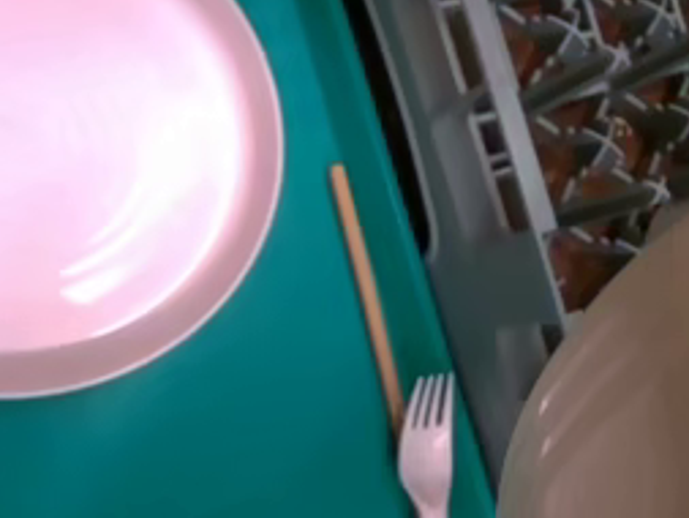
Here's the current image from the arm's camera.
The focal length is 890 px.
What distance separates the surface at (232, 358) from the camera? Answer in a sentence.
I'd estimate 363 millimeters.
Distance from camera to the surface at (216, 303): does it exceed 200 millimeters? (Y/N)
Y.
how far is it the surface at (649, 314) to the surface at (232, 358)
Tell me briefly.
Estimated: 294 millimeters.
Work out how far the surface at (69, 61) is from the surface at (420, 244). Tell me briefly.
Roughly 151 millimeters.
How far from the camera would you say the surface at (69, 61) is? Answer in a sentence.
The camera is 354 millimeters from the surface at (69, 61).
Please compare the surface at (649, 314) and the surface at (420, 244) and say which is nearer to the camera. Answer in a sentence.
The surface at (649, 314) is closer to the camera.
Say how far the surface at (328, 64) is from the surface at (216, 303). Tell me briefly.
About 112 millimeters, straight-line.
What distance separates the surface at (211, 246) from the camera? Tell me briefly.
Somewhere near 360 millimeters.
